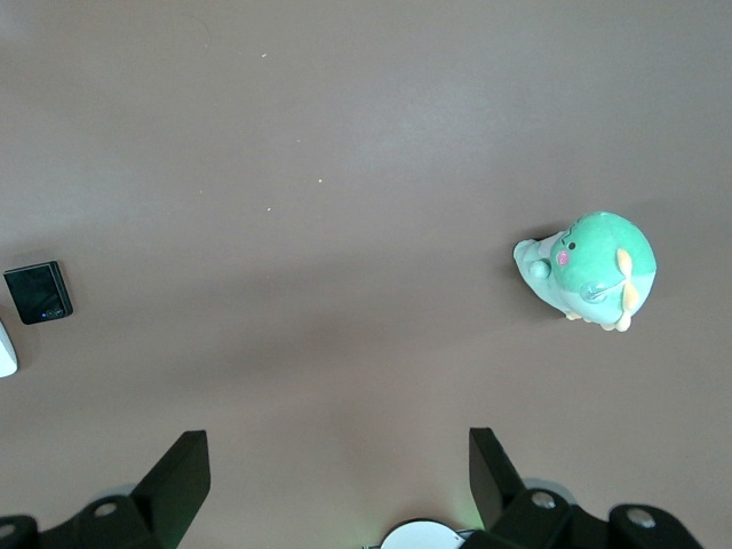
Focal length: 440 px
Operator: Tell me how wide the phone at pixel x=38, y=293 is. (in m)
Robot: It measures about 0.078 m.
